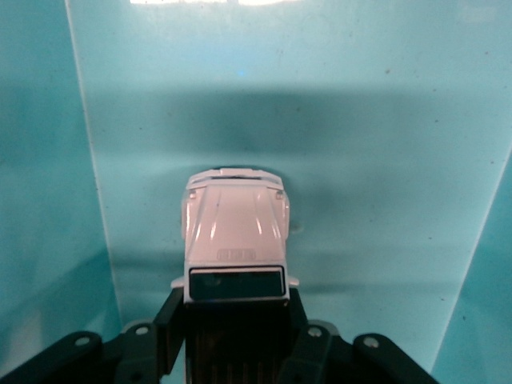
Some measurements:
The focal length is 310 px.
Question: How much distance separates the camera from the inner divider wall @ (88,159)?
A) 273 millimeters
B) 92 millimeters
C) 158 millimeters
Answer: C

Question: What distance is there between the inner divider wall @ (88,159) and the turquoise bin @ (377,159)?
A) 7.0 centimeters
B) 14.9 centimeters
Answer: B

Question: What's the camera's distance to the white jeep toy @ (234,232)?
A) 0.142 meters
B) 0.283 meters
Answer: A

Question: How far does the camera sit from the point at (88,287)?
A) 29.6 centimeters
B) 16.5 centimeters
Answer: B

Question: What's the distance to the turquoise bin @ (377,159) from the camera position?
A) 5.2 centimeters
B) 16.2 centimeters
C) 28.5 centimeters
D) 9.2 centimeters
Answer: B

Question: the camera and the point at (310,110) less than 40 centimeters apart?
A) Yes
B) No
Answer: A

